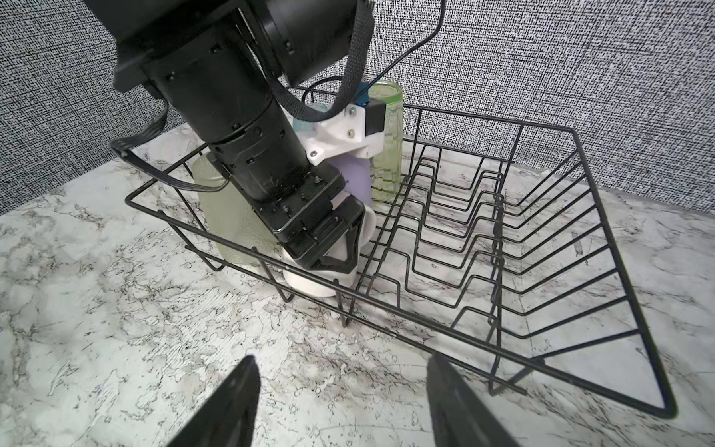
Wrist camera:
The image puts the point at [368, 313] at a depth of 12.5 inches.
The image puts the point at [462, 435] at a depth of 2.9 inches.
The image puts the marble table at [92, 319] at a depth of 11.8 inches.
The image puts the point at [100, 249] at a depth of 14.5 inches.
